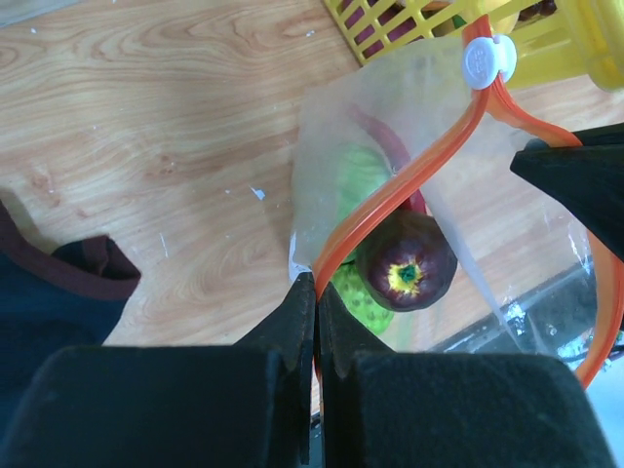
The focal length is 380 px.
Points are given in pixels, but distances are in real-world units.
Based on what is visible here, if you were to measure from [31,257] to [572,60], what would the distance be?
0.351 metres

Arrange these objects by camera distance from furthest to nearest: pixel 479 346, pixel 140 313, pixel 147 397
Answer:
pixel 479 346
pixel 140 313
pixel 147 397

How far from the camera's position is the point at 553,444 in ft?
0.098

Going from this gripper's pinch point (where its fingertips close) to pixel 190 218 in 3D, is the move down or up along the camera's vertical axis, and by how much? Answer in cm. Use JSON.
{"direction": "up", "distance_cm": 3.5}

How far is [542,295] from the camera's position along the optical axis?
1.613ft

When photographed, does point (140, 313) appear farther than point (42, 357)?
Yes

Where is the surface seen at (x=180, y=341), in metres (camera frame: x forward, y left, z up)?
(0.335, 0.121, -0.092)

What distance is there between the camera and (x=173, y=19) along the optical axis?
316 millimetres

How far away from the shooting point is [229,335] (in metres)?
0.350

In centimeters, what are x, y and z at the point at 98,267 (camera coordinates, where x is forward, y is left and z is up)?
(28.5, 16.5, -2.3)

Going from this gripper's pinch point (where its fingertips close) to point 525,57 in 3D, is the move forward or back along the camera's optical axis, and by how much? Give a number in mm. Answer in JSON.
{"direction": "forward", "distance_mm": 67}

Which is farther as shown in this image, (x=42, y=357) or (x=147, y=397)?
(x=42, y=357)

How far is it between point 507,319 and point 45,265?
0.484 m

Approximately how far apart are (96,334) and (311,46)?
0.313 m

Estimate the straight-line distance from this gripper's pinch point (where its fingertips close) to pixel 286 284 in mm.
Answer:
221

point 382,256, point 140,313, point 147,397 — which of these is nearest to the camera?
point 147,397

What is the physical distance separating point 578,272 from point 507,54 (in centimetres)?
50.1

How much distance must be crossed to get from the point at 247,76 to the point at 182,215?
0.137 meters

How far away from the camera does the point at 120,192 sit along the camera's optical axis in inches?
12.22

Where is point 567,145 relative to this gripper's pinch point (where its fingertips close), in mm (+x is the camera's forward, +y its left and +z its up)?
(8, -105, 57)

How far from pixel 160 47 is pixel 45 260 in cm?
19.2

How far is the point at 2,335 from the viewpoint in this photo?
244 mm

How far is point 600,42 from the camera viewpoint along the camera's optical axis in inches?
6.82

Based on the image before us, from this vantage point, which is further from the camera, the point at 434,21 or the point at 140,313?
the point at 140,313

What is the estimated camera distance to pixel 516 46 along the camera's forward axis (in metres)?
0.218

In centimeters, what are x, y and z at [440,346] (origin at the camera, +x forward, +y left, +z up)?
(43.9, -14.1, -12.6)

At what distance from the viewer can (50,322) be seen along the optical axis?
0.263m
